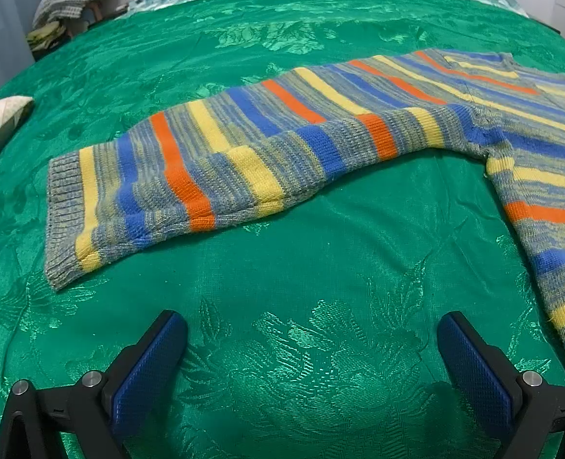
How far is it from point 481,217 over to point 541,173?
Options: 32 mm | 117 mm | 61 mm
61 mm
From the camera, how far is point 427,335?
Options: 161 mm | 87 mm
87 mm
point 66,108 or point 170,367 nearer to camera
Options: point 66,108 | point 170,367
point 170,367
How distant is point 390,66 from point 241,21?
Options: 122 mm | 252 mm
252 mm
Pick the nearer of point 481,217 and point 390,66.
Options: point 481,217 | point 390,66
point 481,217
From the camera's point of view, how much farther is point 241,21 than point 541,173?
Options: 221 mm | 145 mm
221 mm
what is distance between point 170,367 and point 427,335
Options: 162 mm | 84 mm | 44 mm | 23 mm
84 mm
